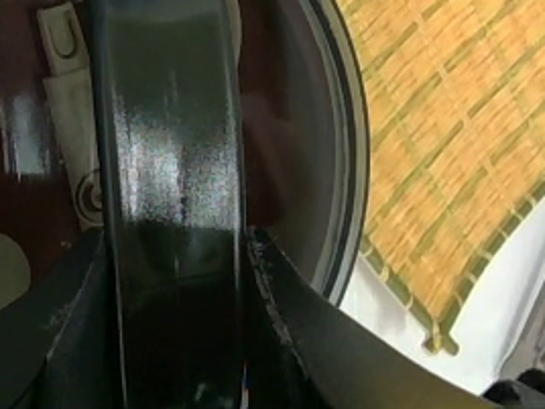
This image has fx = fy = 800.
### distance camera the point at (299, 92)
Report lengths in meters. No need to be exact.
About 0.19 meters.

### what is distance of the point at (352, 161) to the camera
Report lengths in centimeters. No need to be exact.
About 19 centimeters.

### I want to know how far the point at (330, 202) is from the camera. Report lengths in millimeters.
About 193 millimeters.

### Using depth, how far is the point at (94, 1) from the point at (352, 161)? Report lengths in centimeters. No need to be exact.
About 9 centimeters.

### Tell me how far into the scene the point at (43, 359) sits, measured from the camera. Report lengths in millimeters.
About 85 millimeters.

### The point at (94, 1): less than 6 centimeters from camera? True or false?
False.

